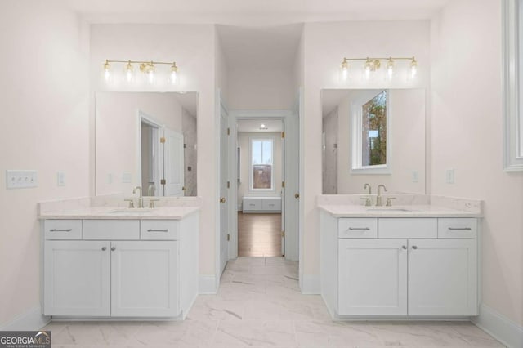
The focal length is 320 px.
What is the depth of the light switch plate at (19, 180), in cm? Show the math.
Endpoints: (6, 179), (37, 178)
Actual size ~ 21.9 cm
Apparent size = sqrt((37 - 6)**2 + (179 - 178)**2) = 31 px
Distance from the camera = focal length * actual size / apparent size = 320 * 21.9 / 31 = 226.1 cm
